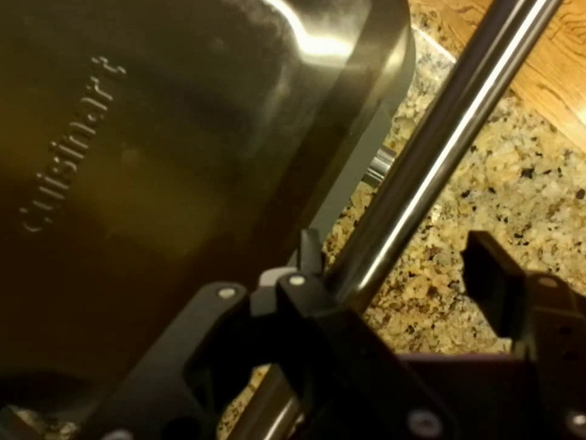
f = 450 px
**Question:** how far between the point at (323, 135) and the lid at pixel (164, 153)
Measure in inches. Round it. Write numbers in words.
**Answer:** Three inches

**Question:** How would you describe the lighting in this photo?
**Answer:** Dim and warm, with bright reflections

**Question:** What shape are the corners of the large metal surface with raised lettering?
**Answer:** The visible corner is rounded.

**Question:** Give the depth of the point at (323, 135) relative to the camera. Measure in inches. Round it. Write numbers in words.
**Answer:** Eight inches

**Question:** Let me know the depth of the handle bar at pixel (439, 140). Measure in inches. Round it. Write numbers in words.
**Answer:** Five inches

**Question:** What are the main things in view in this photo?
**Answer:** Branded metal appliance, metal bar, speckled countertop, wood surface, black gripper

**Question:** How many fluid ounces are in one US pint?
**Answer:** One US pint is equal to 16 US fluid ounces.

**Question:** How far is the lid at pixel (164, 153) from me, looking through this camera? Measure in inches. Round it. Write numbers in words.
**Answer:** Seven inches

